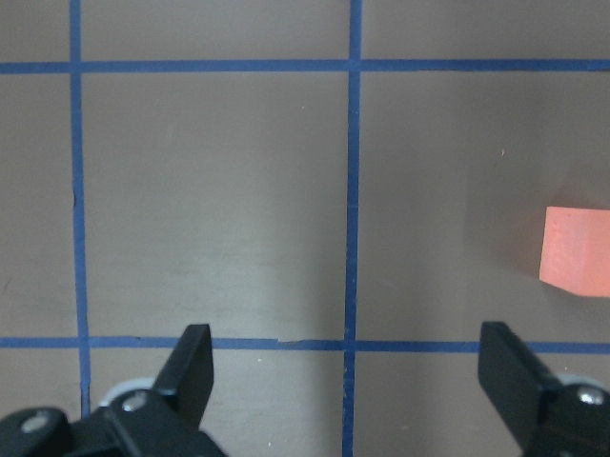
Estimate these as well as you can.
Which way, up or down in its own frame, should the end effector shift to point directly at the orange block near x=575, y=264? down
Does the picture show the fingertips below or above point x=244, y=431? above
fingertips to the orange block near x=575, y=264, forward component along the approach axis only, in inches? approximately 7.0 inches
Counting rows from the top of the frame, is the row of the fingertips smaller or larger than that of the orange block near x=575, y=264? larger
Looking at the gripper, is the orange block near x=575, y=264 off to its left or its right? right
